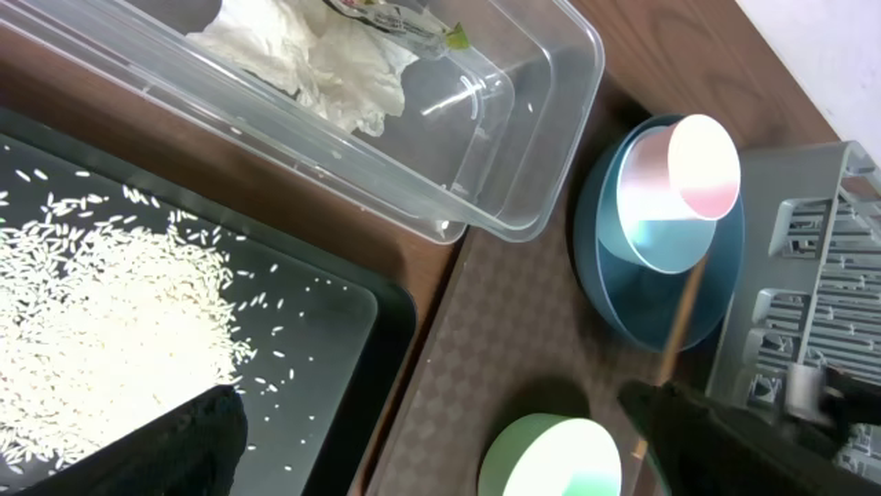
the pink cup breadth (cm) = 8.6
the pink cup vs the blue plate at <635, 294> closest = pink cup
